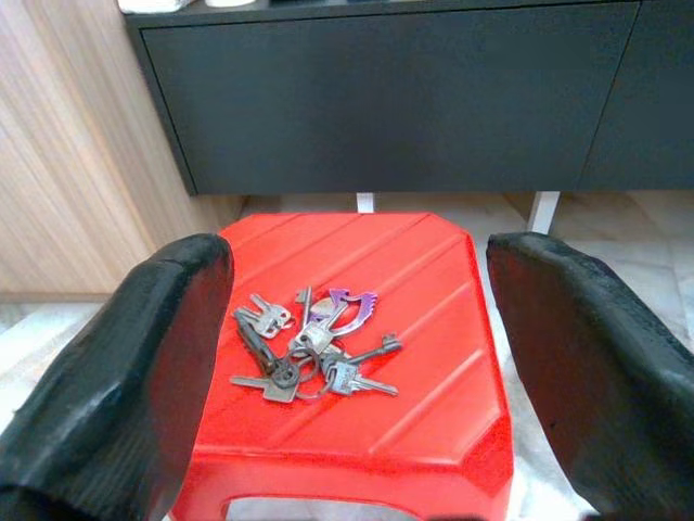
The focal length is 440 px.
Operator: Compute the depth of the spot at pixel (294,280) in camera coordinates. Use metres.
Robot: 0.386 metres
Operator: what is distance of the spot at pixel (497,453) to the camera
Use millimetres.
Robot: 258 millimetres
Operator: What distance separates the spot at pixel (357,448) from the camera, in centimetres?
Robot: 26.3 centimetres
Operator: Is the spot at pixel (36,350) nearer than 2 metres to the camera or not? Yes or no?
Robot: yes
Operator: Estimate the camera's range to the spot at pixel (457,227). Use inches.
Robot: 16.4 inches
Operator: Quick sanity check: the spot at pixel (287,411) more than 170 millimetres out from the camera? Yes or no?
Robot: yes
